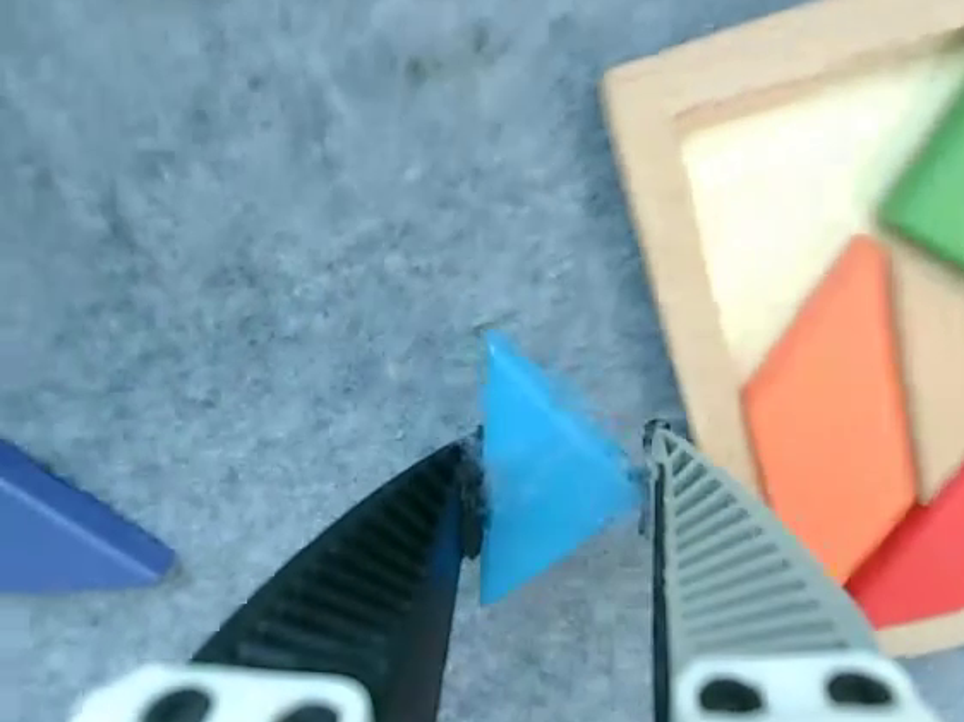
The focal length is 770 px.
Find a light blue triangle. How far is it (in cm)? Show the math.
Position in the image: (524, 415)
Edges: (479, 464), (628, 461)
Span in pixels = sqrt((628 - 479)^2 + (464 - 461)^2) = 149 px
True span: about 2.4 cm
Depth = focal length * true span / span in pixels = 770 * 2.4 / 149 = 12.4 cm
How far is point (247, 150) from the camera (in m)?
0.128
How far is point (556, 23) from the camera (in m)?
0.119
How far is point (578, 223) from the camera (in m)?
0.130
